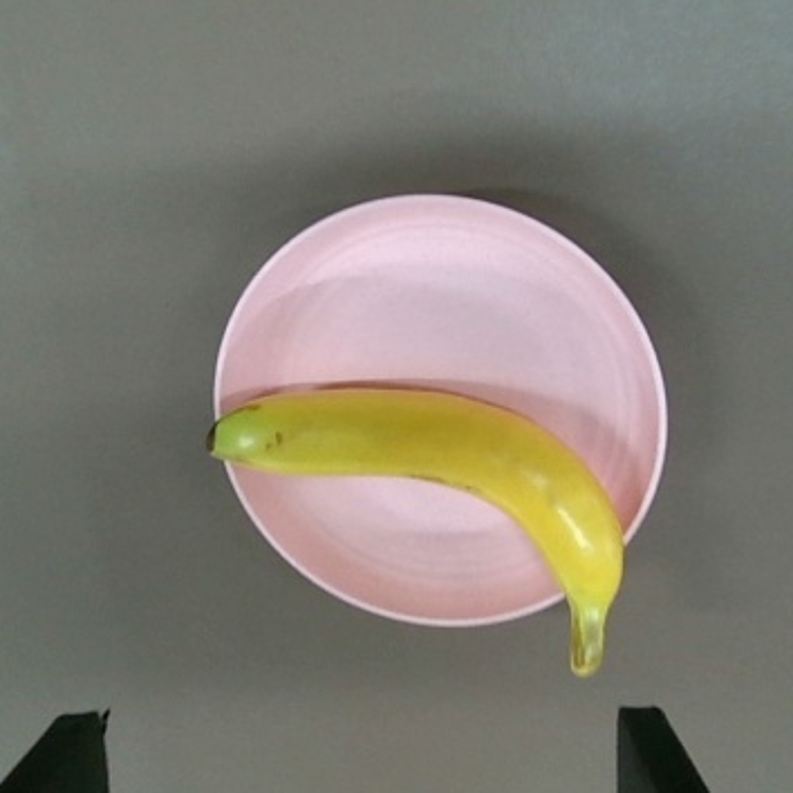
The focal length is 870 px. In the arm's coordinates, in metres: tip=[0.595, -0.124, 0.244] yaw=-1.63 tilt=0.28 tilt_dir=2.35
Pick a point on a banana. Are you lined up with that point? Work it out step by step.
Banana: at (442, 437)
Where the gripper would land: (489, 377)
Error right in the image: about -0.017 m
Error up in the image: about -0.018 m
Image right, in the arm's axes = (cos(yaw), sin(yaw)) = (cos(-1.63), sin(-1.63)) = (-0.059, -0.998)
Image up, in the arm's axes = (-sin(yaw), cos(yaw)) = (0.998, -0.059)
Move = error right * image right + error up * image up = -0.017 * (-0.059, -0.998) + (-0.018) * (0.998, -0.059) = (-0.017, 0.018) m
Target = tip + move = (0.595, -0.124) + (-0.017, 0.018) = (0.578, -0.106) m
Length of the move = sqrt((-0.017)^2 + 0.018^2) = 0.025 m
Lined up (within 0.02 m)? 0.025 >= 0.02, so no
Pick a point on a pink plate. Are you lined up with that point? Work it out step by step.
Pink plate: at (411, 292)
Where the gripper would land: (489, 377)
Error right in the image: about -0.035 m
Error up in the image: about 0.037 m
Image right, in the arm's axes = (cos(yaw), sin(yaw)) = (cos(-1.63), sin(-1.63)) = (-0.059, -0.998)
Image up, in the arm's axes = (-sin(yaw), cos(yaw)) = (0.998, -0.059)
Move = error right * image right + error up * image up = -0.035 * (-0.059, -0.998) + 0.037 * (0.998, -0.059) = (0.039, 0.033) m
Target = tip + move = (0.595, -0.124) + (0.039, 0.033) = (0.634, -0.091) m
Length of the move = sqrt(0.039^2 + 0.033^2) = 0.051 m
Lined up (within 0.02 m)? 0.051 >= 0.02, so no
